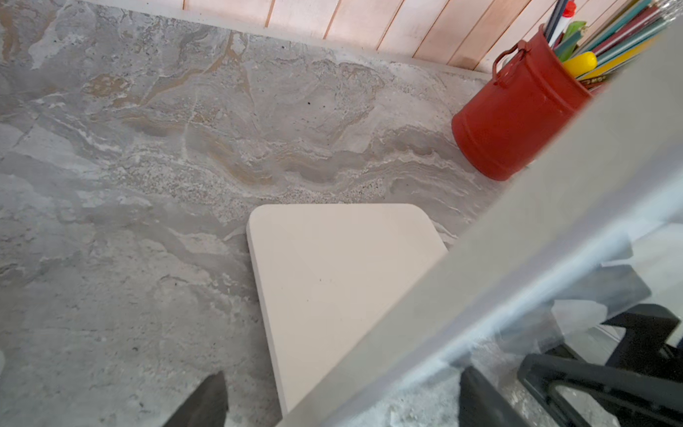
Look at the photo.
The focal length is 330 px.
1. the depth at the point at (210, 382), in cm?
Approximately 9.0 centimetres.
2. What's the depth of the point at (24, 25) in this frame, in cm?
Approximately 19.5 centimetres.
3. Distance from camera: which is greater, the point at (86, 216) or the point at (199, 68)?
The point at (199, 68).
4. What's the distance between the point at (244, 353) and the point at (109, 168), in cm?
Approximately 12.0 centimetres.
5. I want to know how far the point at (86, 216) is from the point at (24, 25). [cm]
Approximately 12.7 centimetres.
